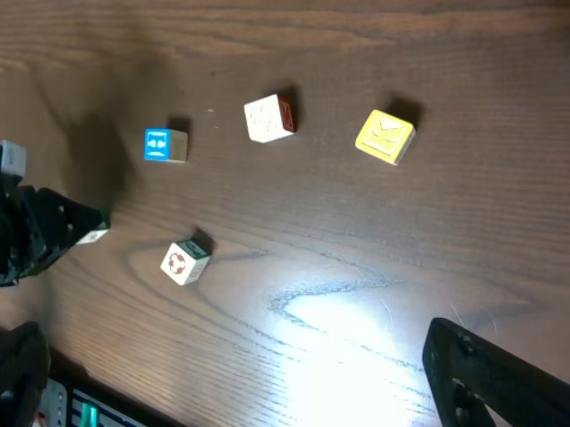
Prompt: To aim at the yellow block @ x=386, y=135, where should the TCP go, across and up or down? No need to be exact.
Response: Right: 110 millimetres, up: 8 millimetres

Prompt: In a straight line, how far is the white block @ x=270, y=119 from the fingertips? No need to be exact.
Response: 245 millimetres

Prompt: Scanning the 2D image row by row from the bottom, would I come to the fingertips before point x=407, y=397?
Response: No

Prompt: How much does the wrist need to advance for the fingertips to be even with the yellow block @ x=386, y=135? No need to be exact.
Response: 196 millimetres

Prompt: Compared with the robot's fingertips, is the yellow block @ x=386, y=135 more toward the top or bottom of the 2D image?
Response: Top

